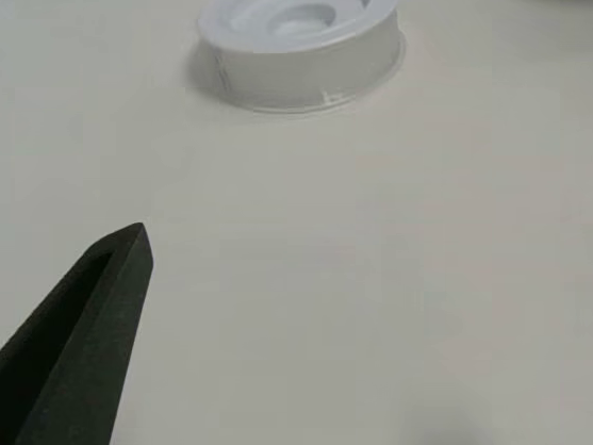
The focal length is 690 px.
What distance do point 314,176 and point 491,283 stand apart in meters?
0.099

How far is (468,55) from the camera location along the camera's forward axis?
354mm

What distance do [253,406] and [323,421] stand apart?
0.078ft

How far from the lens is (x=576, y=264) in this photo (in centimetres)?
23.3

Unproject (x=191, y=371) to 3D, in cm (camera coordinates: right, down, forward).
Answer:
(-3.5, 5.0, 23.3)

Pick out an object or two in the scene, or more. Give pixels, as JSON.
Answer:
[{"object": "white round lid", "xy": [300, 32]}]

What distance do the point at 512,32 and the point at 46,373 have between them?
334mm

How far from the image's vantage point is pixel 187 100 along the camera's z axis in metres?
0.373

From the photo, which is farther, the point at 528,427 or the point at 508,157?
the point at 508,157

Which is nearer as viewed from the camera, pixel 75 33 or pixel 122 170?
pixel 122 170

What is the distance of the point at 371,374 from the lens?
0.216 metres

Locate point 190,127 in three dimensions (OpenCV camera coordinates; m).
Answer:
(-0.051, -0.046, 0.352)

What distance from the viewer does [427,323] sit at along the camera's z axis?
22.7 centimetres

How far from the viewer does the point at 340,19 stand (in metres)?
0.361

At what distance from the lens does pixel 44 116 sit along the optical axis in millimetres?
389

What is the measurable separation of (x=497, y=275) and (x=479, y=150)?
0.247 feet

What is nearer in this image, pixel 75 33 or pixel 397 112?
pixel 397 112

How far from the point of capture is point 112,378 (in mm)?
103
